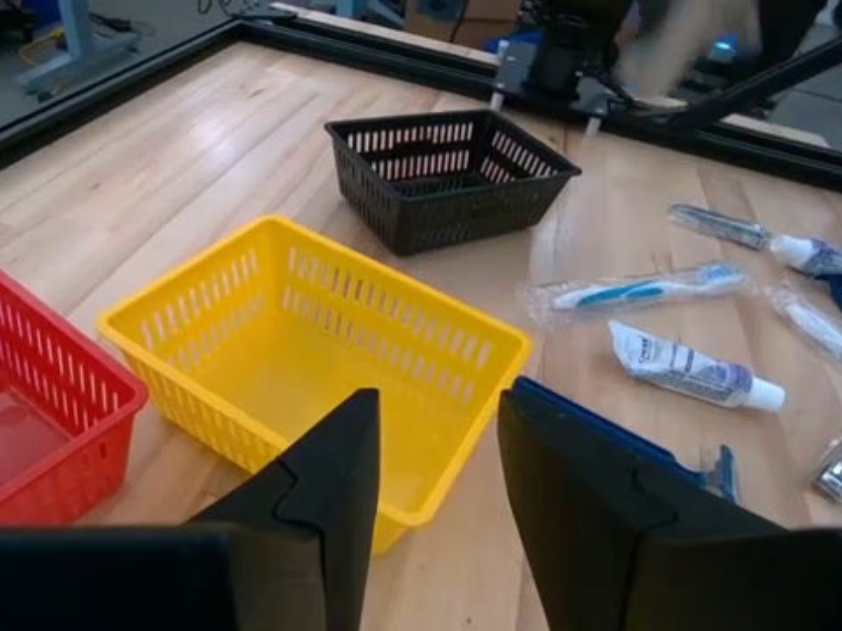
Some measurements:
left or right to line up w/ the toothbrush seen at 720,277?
Right

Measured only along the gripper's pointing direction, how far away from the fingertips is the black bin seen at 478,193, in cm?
About 27.4 centimeters

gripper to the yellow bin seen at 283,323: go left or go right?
Left

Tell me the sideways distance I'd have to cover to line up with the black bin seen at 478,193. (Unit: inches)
Right 1.8 inches

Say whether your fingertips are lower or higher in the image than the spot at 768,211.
Lower

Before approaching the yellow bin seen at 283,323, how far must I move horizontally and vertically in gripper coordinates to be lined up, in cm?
Left 7.1 centimeters, then down 5.4 centimeters

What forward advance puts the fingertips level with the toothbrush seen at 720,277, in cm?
About 29.6 centimeters

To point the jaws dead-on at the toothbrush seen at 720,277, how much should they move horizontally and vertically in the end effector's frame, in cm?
Right 22.5 centimeters, then down 5.4 centimeters

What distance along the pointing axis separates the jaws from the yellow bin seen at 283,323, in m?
About 0.201 meters

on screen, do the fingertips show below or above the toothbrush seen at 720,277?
Below

